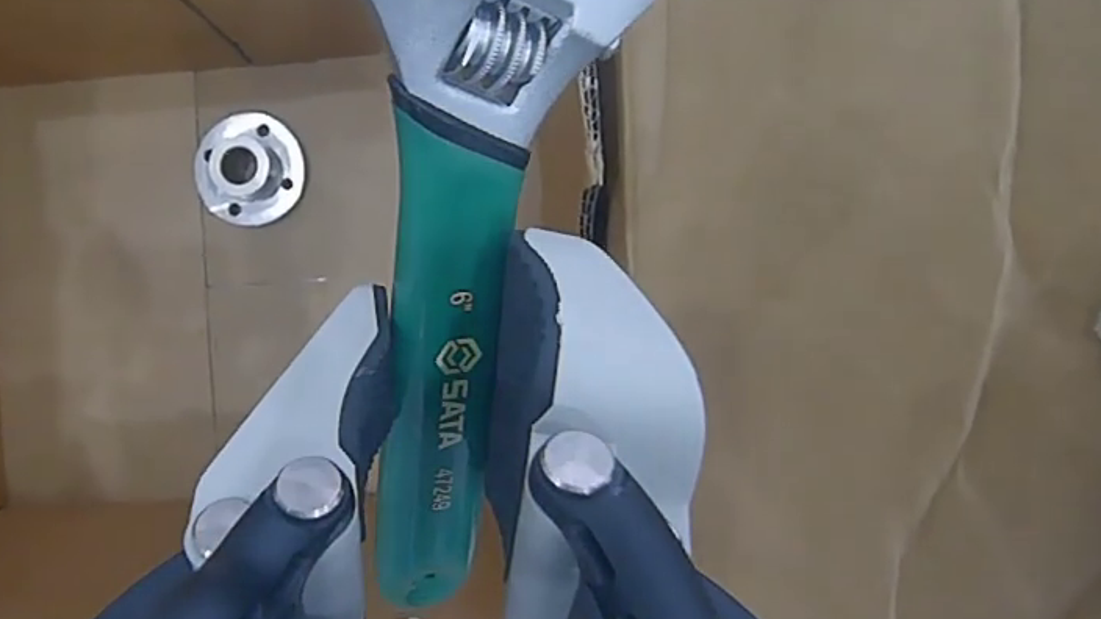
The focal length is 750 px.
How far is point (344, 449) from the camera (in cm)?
9.6
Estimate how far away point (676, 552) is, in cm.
7.8
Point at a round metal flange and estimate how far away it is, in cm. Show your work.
Location: (247, 163)
Opposite edges: (250, 111), (250, 225)
Apparent size = 225 - 111 = 114 px
Physical size ≈ 5.7 cm
Depth = focal length · physical size / apparent size = 750 · 5.7 / 114 = 37.5 cm
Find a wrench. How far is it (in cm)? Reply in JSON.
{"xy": [490, 2], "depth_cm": 9.5}
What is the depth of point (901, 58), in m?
0.157
